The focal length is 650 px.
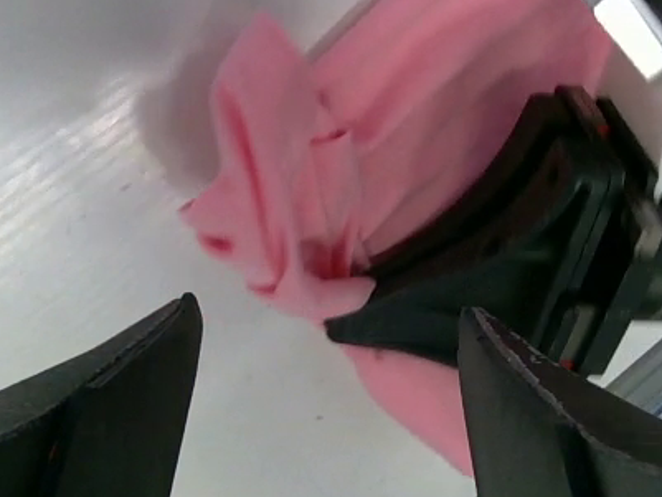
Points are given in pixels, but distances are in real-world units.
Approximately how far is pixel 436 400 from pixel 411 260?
0.065m

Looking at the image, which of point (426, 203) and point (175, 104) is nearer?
point (175, 104)

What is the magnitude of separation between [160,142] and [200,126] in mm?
14

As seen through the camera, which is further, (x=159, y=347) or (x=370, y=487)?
(x=370, y=487)

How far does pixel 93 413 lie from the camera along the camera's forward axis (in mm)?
92

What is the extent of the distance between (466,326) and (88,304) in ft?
0.456

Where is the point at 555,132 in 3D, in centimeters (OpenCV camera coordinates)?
(7.6, -3.9, 21.5)

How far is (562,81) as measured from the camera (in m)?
0.264

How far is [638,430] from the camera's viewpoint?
78 millimetres

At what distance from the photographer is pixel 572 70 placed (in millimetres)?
263

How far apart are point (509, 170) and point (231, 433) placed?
0.164 m

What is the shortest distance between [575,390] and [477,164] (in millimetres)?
178

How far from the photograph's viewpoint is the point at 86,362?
10.5 cm

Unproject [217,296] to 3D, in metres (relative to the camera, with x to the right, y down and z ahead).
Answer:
(-0.043, 0.018, 0.246)

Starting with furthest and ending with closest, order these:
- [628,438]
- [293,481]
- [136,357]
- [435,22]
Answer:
[293,481], [435,22], [136,357], [628,438]

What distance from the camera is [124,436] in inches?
4.10

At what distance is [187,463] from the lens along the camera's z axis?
28.4 centimetres

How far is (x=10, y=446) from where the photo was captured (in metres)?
0.072

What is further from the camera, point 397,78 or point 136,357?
point 397,78

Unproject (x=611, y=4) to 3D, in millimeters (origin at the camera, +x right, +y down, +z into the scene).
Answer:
(76, -66, 169)

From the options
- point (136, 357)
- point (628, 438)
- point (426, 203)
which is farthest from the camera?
point (426, 203)

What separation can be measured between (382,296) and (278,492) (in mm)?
139

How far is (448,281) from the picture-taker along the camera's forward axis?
0.229 metres
